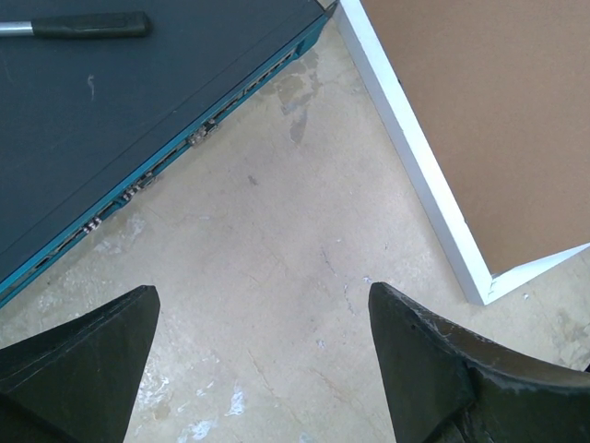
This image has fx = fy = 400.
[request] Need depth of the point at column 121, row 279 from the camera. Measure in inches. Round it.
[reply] 13 inches
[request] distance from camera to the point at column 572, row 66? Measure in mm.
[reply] 313 millimetres
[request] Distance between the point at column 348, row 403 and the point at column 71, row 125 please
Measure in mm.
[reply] 323 millimetres
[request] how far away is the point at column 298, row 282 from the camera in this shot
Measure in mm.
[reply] 353 millimetres
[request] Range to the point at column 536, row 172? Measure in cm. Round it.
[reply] 34 centimetres
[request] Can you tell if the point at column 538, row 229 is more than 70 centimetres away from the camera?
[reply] Nope
